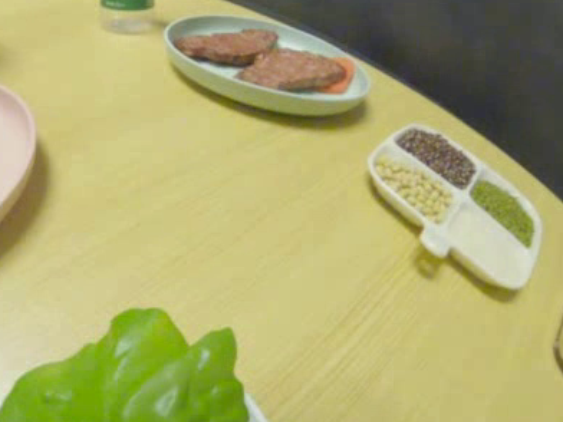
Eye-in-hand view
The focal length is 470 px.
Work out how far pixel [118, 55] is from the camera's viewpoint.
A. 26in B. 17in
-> B. 17in
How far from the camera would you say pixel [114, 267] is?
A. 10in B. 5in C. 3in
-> A. 10in
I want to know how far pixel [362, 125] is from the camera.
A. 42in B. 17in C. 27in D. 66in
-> B. 17in
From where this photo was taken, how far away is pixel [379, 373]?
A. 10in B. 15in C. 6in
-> A. 10in
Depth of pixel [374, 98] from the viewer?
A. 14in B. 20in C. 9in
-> B. 20in
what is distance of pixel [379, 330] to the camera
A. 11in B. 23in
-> A. 11in
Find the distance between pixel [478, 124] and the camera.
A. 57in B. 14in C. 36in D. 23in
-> D. 23in
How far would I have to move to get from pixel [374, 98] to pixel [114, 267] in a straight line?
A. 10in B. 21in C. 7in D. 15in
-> D. 15in
